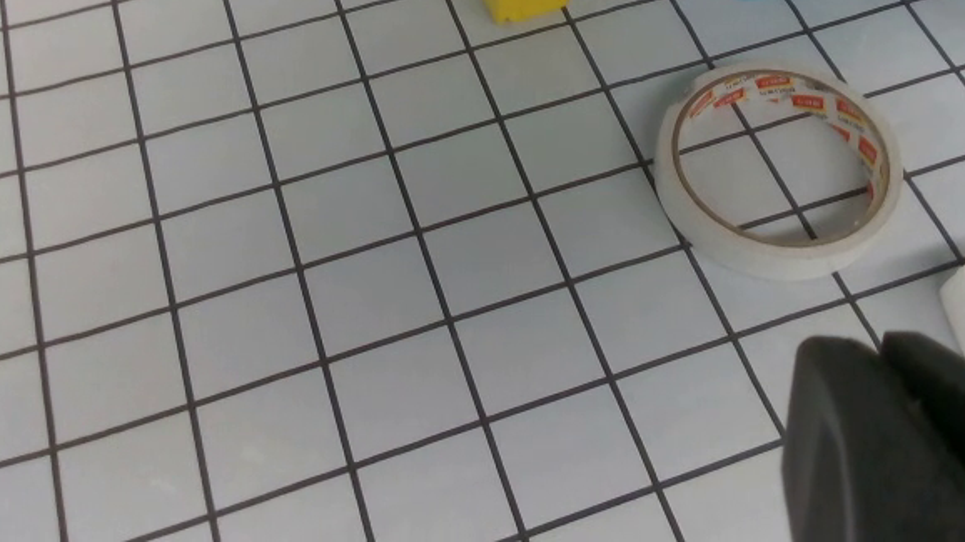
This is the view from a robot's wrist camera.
Input: Before I do anything, I need to know how wide the tape roll is.
A. 0.04 m B. 0.06 m C. 0.09 m D. 0.13 m
Output: C.
Input: Tell me the distance between the camera and the tape roll.
A. 0.12 m B. 0.23 m C. 0.42 m D. 0.78 m
Output: C.
